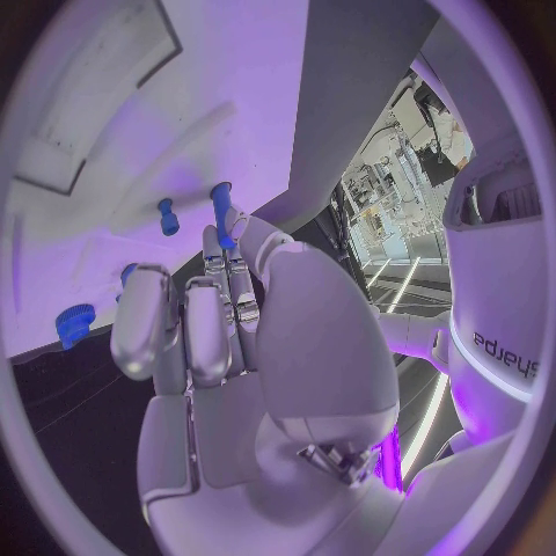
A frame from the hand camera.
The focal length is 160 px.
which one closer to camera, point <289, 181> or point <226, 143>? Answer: point <226, 143>
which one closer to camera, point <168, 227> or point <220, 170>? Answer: point <168, 227>
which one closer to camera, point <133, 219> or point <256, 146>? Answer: point <133, 219>
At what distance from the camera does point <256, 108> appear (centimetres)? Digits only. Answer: 8.3
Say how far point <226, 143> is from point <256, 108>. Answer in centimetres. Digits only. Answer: 2.9
